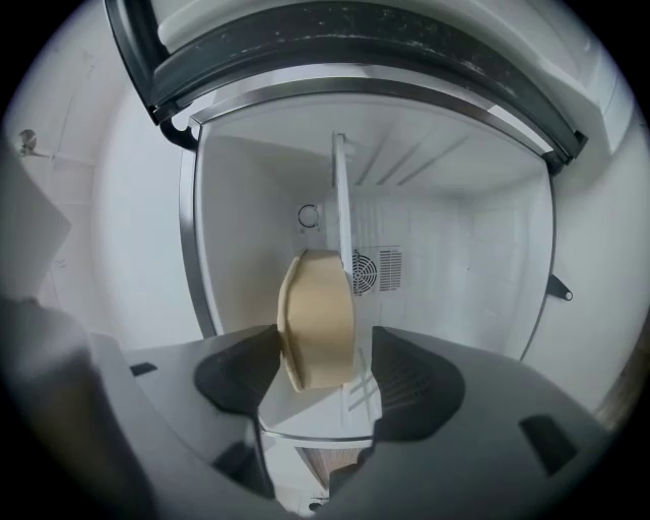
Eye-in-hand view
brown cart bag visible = No.
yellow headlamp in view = No.
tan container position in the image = x=317, y=319
